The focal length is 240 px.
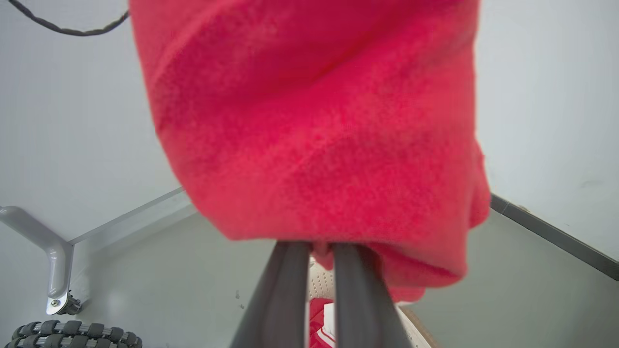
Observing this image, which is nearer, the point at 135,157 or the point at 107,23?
the point at 107,23

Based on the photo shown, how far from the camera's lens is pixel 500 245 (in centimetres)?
61.2

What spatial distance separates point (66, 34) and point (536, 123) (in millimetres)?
1015

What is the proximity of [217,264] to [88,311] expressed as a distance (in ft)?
1.220

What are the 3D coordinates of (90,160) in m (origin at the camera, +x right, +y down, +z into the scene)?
(-0.597, -0.028, 0.628)

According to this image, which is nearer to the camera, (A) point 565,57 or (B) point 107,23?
(A) point 565,57

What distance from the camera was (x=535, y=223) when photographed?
605mm

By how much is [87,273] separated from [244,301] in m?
0.563

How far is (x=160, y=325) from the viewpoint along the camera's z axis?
0.579 m

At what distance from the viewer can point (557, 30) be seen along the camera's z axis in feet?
1.318

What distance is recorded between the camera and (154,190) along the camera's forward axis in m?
0.799

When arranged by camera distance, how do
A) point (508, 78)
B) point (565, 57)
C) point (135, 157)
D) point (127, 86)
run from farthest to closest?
1. point (135, 157)
2. point (127, 86)
3. point (508, 78)
4. point (565, 57)

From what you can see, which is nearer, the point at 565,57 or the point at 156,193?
the point at 565,57

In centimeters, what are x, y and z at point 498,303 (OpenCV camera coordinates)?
(41.4, 29.1, 50.6)

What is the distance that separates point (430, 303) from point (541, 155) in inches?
16.10

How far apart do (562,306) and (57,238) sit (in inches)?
50.51

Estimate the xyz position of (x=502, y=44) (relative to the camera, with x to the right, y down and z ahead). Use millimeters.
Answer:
(404, -267, 487)

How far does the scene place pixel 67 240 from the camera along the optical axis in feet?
2.252

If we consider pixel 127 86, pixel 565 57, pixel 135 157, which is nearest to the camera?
pixel 565 57

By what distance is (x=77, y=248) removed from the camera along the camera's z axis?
2.575 ft

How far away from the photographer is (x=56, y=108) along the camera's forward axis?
1.721 ft

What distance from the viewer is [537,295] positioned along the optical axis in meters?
0.507

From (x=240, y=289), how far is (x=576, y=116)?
81.0 centimetres
